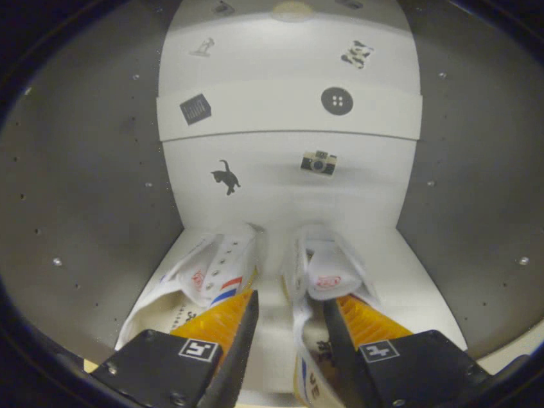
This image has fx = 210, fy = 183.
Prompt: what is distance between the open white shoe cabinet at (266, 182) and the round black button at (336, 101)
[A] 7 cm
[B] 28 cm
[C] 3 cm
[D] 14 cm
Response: D

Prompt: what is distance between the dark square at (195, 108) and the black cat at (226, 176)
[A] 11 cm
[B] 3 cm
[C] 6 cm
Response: A

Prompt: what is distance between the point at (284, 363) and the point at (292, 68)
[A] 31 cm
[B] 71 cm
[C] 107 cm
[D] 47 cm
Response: A

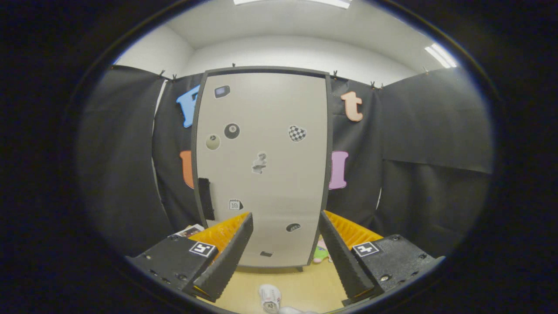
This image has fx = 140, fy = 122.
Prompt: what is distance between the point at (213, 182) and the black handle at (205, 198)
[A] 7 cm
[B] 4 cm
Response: A

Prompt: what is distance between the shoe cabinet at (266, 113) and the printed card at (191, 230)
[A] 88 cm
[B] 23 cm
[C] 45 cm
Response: A

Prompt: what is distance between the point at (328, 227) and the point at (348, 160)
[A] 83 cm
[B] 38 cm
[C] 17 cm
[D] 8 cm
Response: A

